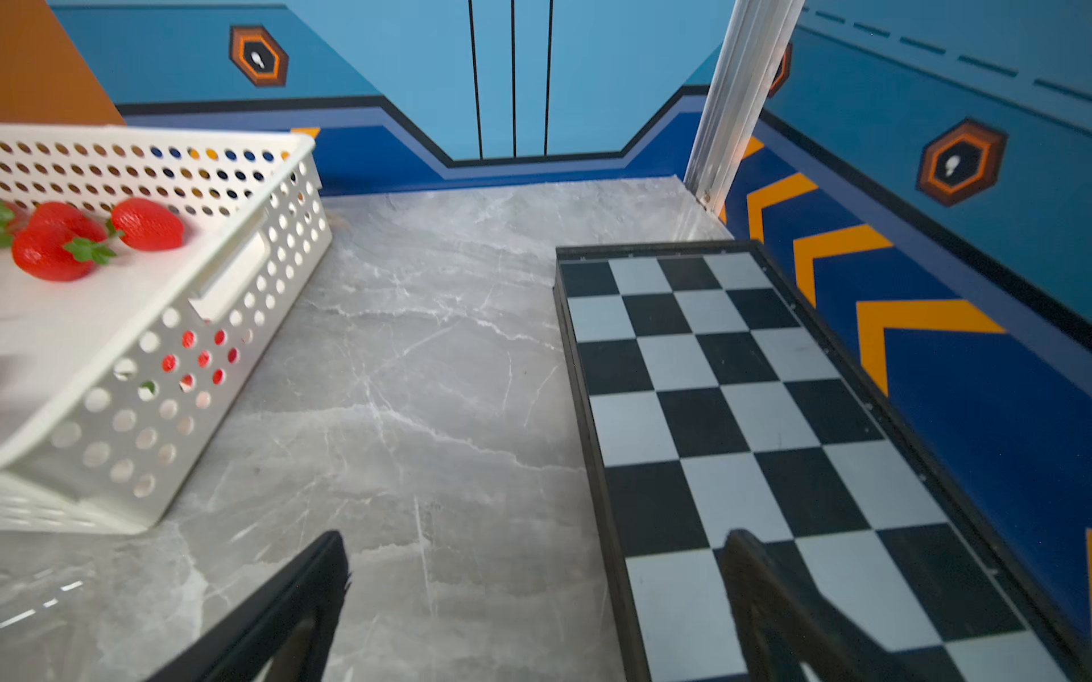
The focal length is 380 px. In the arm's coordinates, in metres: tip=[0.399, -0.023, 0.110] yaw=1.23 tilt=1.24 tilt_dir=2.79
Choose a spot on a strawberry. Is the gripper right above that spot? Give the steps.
Strawberry: at (149, 228)
Spot straight below the gripper: (533, 629)
Offset right in the image ≈ -0.316 m
Offset up in the image ≈ 0.244 m
Image right, in the arm's axes = (cos(yaw), sin(yaw)) = (cos(1.23), sin(1.23)) = (0.334, 0.942)
Image up, in the arm's axes = (-sin(yaw), cos(yaw)) = (-0.942, 0.334)
Move = offset right × image right + offset up × image up = -0.316 × (0.334, 0.942) + 0.244 × (-0.942, 0.334) = (-0.335, -0.216) m
Goal = tip + move = (0.399, -0.023) + (-0.335, -0.216) = (0.064, -0.239) m
Distance to move = √((-0.335)² + (-0.216)²) = 0.399 m
Lined up (within 0.02 m)? 0.399 ≥ 0.02, so no
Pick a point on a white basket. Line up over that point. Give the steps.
White basket: at (104, 436)
Spot straight below the gripper: (533, 629)
Offset right in the image ≈ -0.179 m
Offset up in the image ≈ 0.051 m
Image right, in the arm's axes = (cos(yaw), sin(yaw)) = (cos(1.23), sin(1.23)) = (0.334, 0.942)
Image up, in the arm's axes = (-sin(yaw), cos(yaw)) = (-0.942, 0.334)
Move = offset right × image right + offset up × image up = -0.179 × (0.334, 0.942) + 0.051 × (-0.942, 0.334) = (-0.108, -0.152) m
Goal = tip + move = (0.399, -0.023) + (-0.108, -0.152) = (0.291, -0.175) m
Distance to move = √((-0.108)² + (-0.152)²) = 0.186 m
Lined up before the move (within 0.02 m)? 0.186 ≥ 0.02, so no
